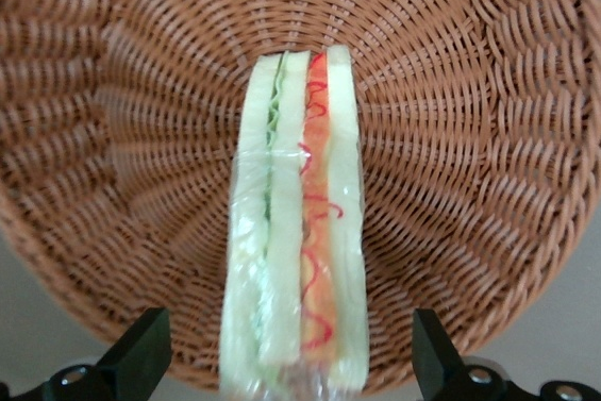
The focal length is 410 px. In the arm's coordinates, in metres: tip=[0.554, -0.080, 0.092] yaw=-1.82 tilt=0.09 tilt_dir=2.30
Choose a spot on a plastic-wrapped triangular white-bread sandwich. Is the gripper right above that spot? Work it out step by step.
Plastic-wrapped triangular white-bread sandwich: at (295, 305)
Spot straight below the gripper: (294, 315)
Error right in the image ≈ 0.002 m
Error up in the image ≈ 0.015 m
Image right, in the arm's axes = (cos(yaw), sin(yaw)) = (cos(-1.82), sin(-1.82)) = (-0.247, -0.969)
Image up, in the arm's axes = (-sin(yaw), cos(yaw)) = (0.969, -0.247)
Move = error right · image right + error up · image up = 0.002 · (-0.247, -0.969) + 0.015 · (0.969, -0.247) = (0.014, -0.006) m
Goal = tip + move = (0.554, -0.080) + (0.014, -0.006) = (0.568, -0.086) m
Distance to move = √(0.014² + (-0.006)²) = 0.015 m
Lined up (within 0.02 m)? 0.015 < 0.02, so yes
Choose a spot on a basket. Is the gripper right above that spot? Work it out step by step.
Basket: at (127, 31)
Spot straight below the gripper: (294, 315)
Error right in the image ≈ -0.095 m
Error up in the image ≈ 0.117 m
Image right, in the arm's axes = (cos(yaw), sin(yaw)) = (cos(-1.82), sin(-1.82)) = (-0.247, -0.969)
Image up, in the arm's axes = (-sin(yaw), cos(yaw)) = (0.969, -0.247)
Move = error right · image right + error up · image up = -0.095 · (-0.247, -0.969) + 0.117 · (0.969, -0.247) = (0.137, 0.063) m
Goal = tip + move = (0.554, -0.080) + (0.137, 0.063) = (0.691, -0.017) m
Distance to move = √(0.137² + 0.063²) = 0.151 m
Lined up (within 0.02 m)? 0.151 ≥ 0.02, so no
